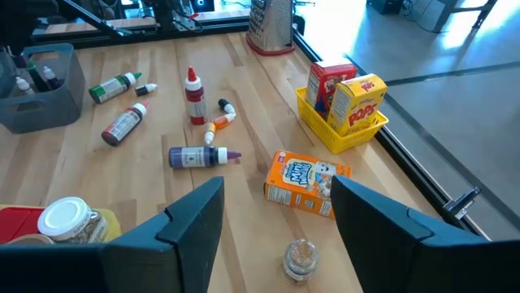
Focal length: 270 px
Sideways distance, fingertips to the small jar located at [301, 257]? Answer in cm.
Right 4 cm
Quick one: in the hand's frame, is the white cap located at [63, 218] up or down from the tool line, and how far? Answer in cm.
Down 11 cm
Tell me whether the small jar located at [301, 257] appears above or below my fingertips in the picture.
Below
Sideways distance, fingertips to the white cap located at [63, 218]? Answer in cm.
Left 21 cm
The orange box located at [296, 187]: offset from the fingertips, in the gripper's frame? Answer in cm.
Right 5 cm, down 14 cm and forward 24 cm
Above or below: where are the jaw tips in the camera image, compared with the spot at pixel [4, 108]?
Below
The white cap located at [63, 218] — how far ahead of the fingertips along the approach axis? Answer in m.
About 0.13 m
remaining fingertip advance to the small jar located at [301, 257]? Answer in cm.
About 14 cm
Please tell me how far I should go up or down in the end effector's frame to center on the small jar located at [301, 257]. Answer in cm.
Down 17 cm
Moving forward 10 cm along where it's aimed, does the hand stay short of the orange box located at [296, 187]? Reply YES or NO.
YES
